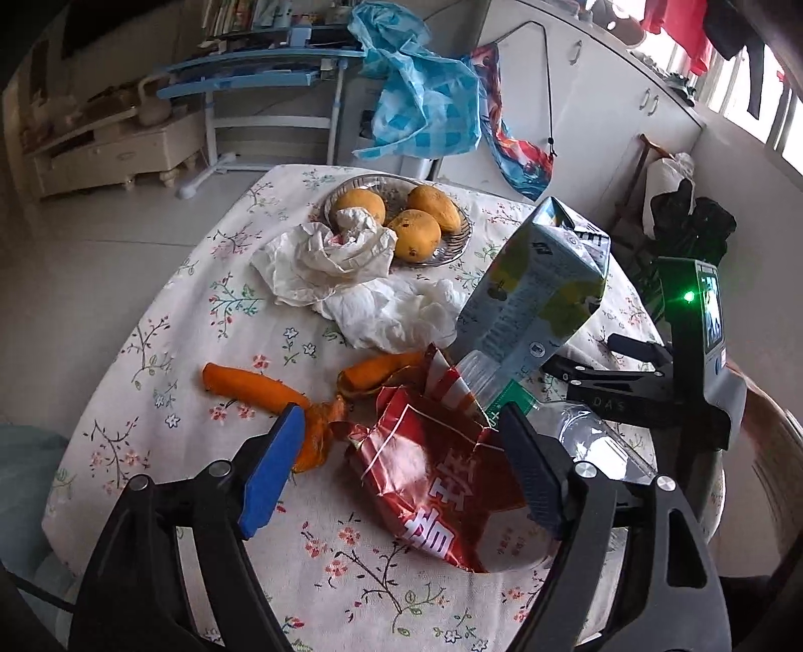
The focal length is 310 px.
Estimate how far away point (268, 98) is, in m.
1.01
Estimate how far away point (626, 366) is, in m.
0.24
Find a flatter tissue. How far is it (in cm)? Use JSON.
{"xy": [339, 275], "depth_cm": 20.7}
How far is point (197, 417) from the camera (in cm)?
14.6
